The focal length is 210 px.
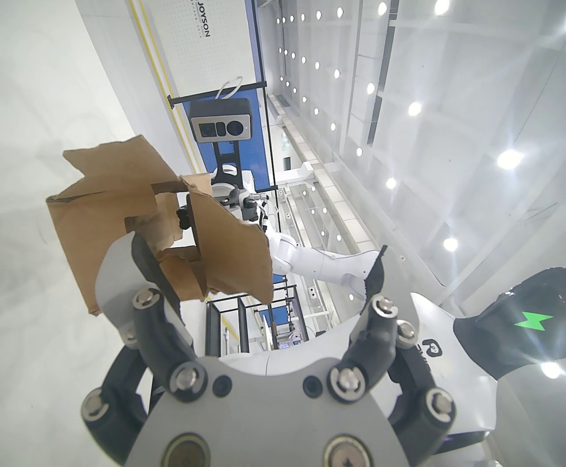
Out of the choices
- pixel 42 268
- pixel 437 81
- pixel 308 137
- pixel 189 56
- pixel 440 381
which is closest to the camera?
pixel 42 268

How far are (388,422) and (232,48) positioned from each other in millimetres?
3087

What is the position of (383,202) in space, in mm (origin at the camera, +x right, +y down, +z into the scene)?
(2815, -879, 5222)

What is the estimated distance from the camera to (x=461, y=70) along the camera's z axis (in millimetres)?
2901

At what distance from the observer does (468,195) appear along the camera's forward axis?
339.2 centimetres

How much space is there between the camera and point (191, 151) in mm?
3077

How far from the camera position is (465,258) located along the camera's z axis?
3.69m

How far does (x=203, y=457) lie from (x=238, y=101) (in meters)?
0.27

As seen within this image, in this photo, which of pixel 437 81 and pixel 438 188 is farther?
pixel 438 188

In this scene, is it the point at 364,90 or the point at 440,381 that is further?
the point at 364,90

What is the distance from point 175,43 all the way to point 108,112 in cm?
266.5

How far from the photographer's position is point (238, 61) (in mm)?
2329

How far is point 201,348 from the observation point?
2.16 m

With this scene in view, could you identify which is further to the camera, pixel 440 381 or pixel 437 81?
pixel 437 81

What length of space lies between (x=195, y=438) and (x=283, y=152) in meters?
7.64

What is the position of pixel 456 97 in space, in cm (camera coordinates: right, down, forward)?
(295.0, -223.1, 310.6)

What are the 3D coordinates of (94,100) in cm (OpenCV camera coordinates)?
(-30.5, -23.8, 34.3)

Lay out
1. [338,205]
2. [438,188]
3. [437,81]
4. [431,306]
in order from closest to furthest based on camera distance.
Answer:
[431,306] < [437,81] < [438,188] < [338,205]

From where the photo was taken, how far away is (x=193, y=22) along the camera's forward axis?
202.9 centimetres

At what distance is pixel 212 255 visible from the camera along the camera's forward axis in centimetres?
11.7

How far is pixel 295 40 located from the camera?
6.27 m

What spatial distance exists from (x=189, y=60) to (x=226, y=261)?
308.0 centimetres

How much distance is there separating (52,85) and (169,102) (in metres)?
2.88
